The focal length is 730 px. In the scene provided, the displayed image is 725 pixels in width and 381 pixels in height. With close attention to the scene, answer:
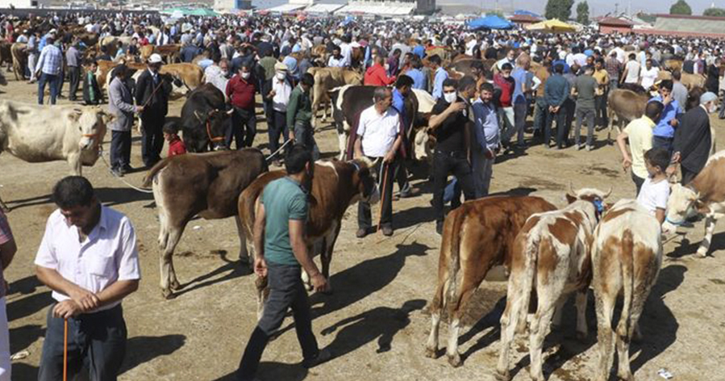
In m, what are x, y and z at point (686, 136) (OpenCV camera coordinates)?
(4.41, -0.73, 9.87)

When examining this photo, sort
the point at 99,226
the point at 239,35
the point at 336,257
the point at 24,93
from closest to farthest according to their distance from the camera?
1. the point at 99,226
2. the point at 336,257
3. the point at 24,93
4. the point at 239,35

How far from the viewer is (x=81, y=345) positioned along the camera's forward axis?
4.75 meters

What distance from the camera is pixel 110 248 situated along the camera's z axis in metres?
4.68

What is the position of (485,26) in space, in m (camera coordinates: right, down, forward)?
(7.98, -10.68, 47.48)

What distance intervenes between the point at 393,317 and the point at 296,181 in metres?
2.15

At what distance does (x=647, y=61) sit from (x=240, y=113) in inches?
472

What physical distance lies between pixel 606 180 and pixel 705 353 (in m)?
7.16

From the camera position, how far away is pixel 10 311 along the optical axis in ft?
24.0

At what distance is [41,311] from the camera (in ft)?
23.9

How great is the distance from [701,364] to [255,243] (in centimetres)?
403

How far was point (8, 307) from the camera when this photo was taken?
742 centimetres

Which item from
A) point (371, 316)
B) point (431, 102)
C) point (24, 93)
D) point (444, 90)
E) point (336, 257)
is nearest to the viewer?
point (371, 316)

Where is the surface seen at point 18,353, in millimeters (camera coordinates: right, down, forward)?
(-2980, 1410, 6451)

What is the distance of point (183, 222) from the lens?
7.85 m

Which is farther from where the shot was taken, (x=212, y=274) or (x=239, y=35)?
(x=239, y=35)

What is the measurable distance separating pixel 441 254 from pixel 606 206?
1874 millimetres

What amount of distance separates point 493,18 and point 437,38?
39.3 feet

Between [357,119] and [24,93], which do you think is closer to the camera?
[357,119]

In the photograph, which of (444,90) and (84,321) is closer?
(84,321)

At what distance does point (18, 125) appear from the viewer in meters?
10.7

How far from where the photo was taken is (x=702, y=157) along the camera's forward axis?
9962mm

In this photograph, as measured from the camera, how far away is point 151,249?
9150 mm
